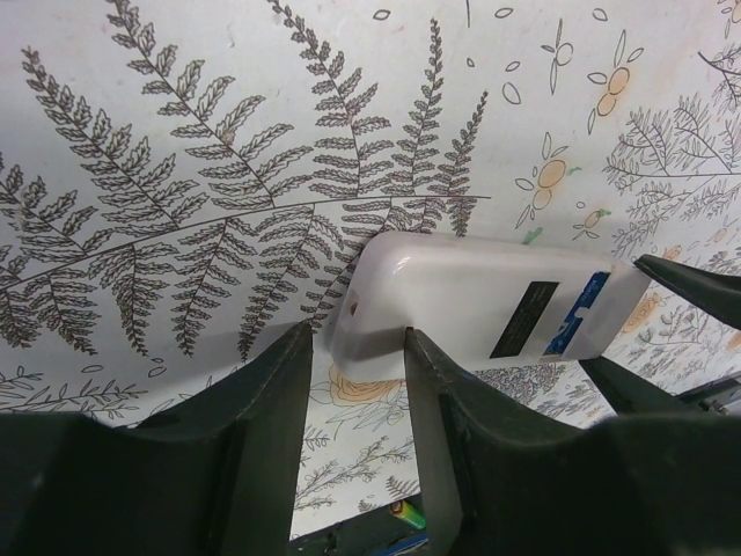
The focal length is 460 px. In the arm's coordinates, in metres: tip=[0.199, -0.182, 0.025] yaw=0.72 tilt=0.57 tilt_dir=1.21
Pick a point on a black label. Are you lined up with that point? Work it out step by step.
Black label: at (538, 294)
Where the gripper would land: (357, 337)
Offset right in the image ~ 0.072 m
Offset up in the image ~ -0.002 m
Image right, in the arm's axes = (cos(yaw), sin(yaw)) = (cos(0.72), sin(0.72)) = (0.752, 0.659)
Image up, in the arm's axes = (-sin(yaw), cos(yaw)) = (-0.659, 0.752)
Move = offset right * image right + offset up * image up = 0.072 * (0.752, 0.659) + (-0.002) * (-0.659, 0.752) = (0.055, 0.046) m
Goal = tip + move = (0.199, -0.182) + (0.055, 0.046) = (0.254, -0.136) m
Length of the move = sqrt(0.055**2 + 0.046**2) = 0.072 m
Lined up (within 0.02 m)? 0.072 >= 0.02, so no
